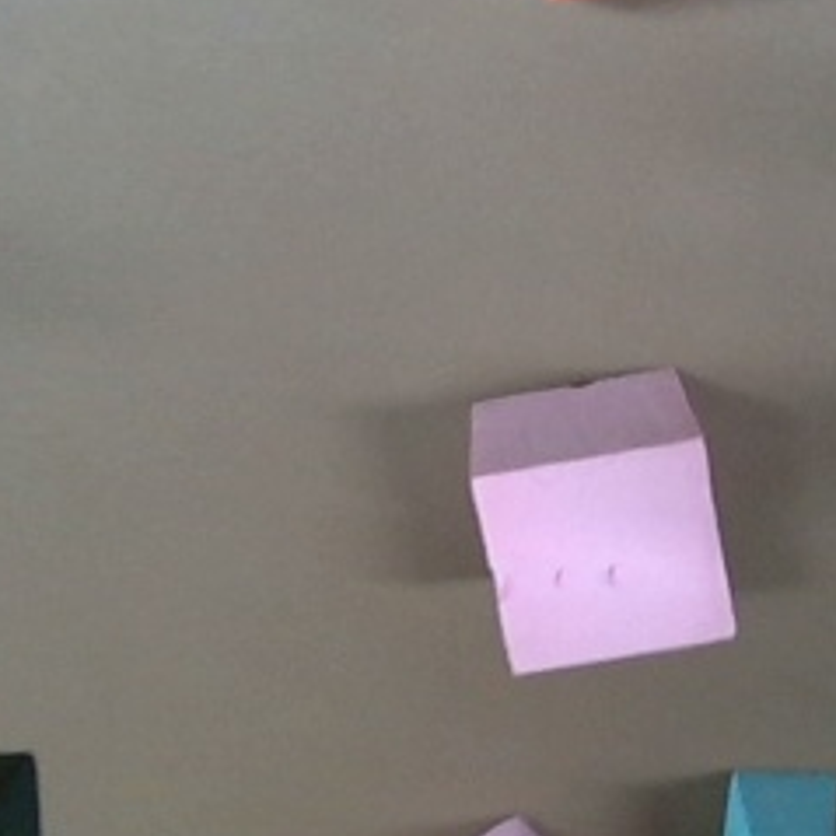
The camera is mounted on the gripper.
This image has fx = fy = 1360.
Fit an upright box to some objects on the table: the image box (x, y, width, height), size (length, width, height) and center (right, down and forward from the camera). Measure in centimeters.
1. pink cube: [472, 371, 263, 304], [6.5, 6.2, 6.0], [5.2, 2.4, 39.1] cm

